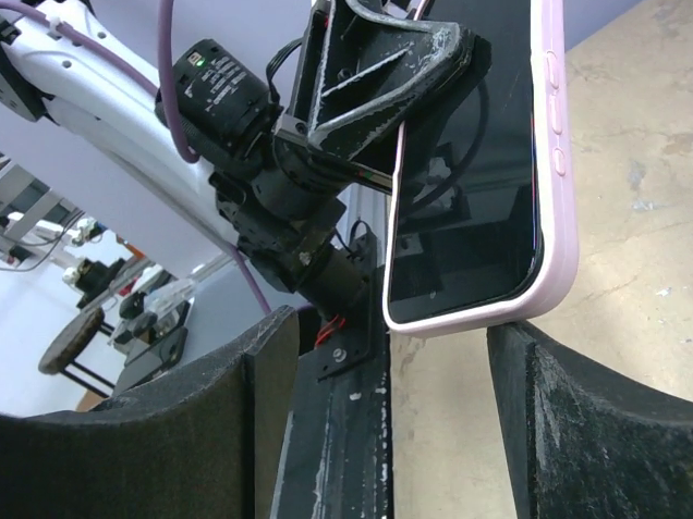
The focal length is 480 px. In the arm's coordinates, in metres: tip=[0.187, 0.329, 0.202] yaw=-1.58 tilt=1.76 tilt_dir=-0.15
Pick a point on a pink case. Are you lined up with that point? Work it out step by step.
Pink case: pixel (547, 291)
Going straight down, the gripper lands at: (397, 318)
Gap right in the image ≈ 0.048 m
Gap up in the image ≈ -0.027 m (measured parallel to the ground, though from here the point appears above the landing spot)
Image right, in the arm's axes = (cos(yaw), sin(yaw)) = (cos(-1.58), sin(-1.58)) = (-0.009, -1.000)
Image up, in the arm's axes = (-sin(yaw), cos(yaw)) = (1.000, -0.009)
Move = gap right × image right + gap up × image up = 0.048 × (-0.009, -1.000) + (-0.027) × (1.000, -0.009) = (-0.027, -0.048) m
New position = tip + move = (0.187, 0.329) + (-0.027, -0.048) = (0.160, 0.281) m
Length of the move = √((-0.027)² + (-0.048)²) = 0.055 m
Lined up (within 0.02 m)? 0.055 ≥ 0.02, so no
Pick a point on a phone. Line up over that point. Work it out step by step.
Phone: pixel (483, 230)
Going straight down, the gripper lands at: (397, 318)
Gap right in the image ≈ 0.039 m
Gap up in the image ≈ -0.001 m
Image right, in the arm's axes = (cos(yaw), sin(yaw)) = (cos(-1.58), sin(-1.58)) = (-0.009, -1.000)
Image up, in the arm's axes = (-sin(yaw), cos(yaw)) = (1.000, -0.009)
Move = gap right × image right + gap up × image up = 0.039 × (-0.009, -1.000) + (-0.001) × (1.000, -0.009) = (-0.001, -0.039) m
New position = tip + move = (0.187, 0.329) + (-0.001, -0.039) = (0.186, 0.290) m
Length of the move = √((-0.001)² + (-0.039)²) = 0.039 m
Lined up already (within 0.02 m)? 0.039 ≥ 0.02, so no
